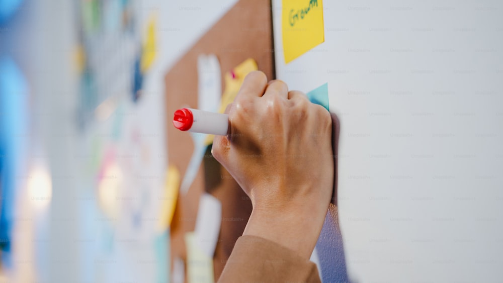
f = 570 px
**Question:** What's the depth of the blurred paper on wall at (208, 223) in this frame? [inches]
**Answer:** 28.9 in.

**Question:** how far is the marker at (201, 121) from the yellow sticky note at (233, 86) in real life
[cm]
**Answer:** 16.6 cm.

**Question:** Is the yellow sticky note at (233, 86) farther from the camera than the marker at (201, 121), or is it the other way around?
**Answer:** The yellow sticky note.

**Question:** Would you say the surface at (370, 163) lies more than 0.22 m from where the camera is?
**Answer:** Yep.

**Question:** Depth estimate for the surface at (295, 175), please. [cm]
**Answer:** 53.3 cm.

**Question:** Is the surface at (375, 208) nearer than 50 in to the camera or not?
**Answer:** Yep.

